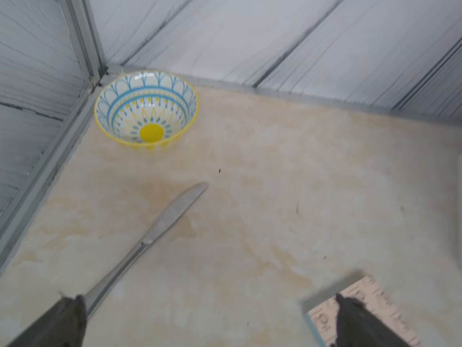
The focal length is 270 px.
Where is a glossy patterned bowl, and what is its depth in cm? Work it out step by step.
Position in the image: (146, 110)
Edges: (93, 109), (198, 109)
Size in the image = 198 - 93 = 105 px
Physical size: about 13.1 cm
Distance = focal length * physical size / size in the image = 270 * 13.1 / 105 = 33.7 cm
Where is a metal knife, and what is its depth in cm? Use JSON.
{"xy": [167, 216], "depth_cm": 28.8}
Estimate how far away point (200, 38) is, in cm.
40.7
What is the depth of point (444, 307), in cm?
24.6
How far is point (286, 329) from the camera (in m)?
0.232
